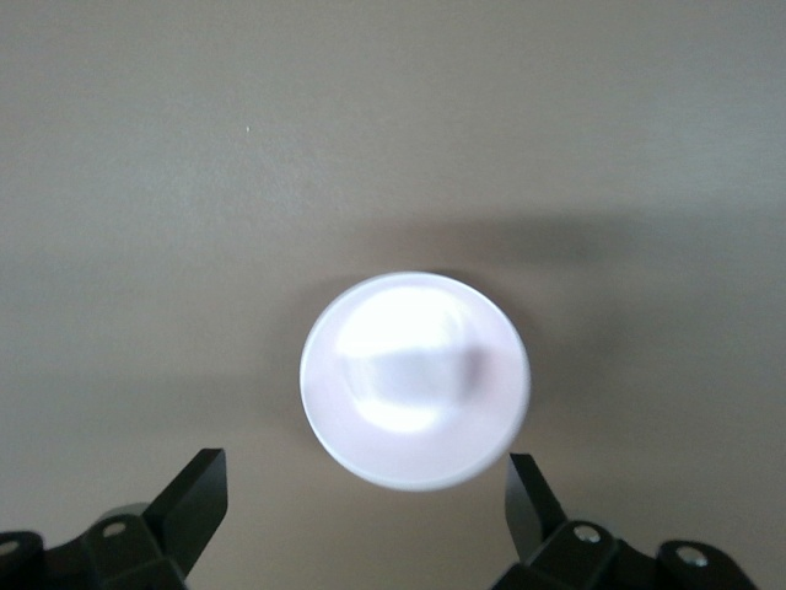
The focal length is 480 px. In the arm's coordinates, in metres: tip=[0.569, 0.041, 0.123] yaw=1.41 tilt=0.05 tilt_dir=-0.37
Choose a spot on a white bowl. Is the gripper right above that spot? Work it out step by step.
White bowl: pixel (415, 368)
Spot straight below the gripper: (382, 375)
Error right in the image ≈ 0.020 m
Error up in the image ≈ 0.003 m
Image right, in the arm's axes = (cos(yaw), sin(yaw)) = (cos(1.41), sin(1.41)) = (0.160, 0.987)
Image up, in the arm's axes = (-sin(yaw), cos(yaw)) = (-0.987, 0.160)
Move = error right × image right + error up × image up = 0.020 × (0.160, 0.987) + 0.003 × (-0.987, 0.160) = (0.000, 0.020) m
New position = tip + move = (0.569, 0.041) + (0.000, 0.020) = (0.569, 0.061) m
Distance to move = √(0.000² + 0.020²) = 0.02000 m
Lined up (within 0.02 m)? 0.02000 ≥ 0.02, so no
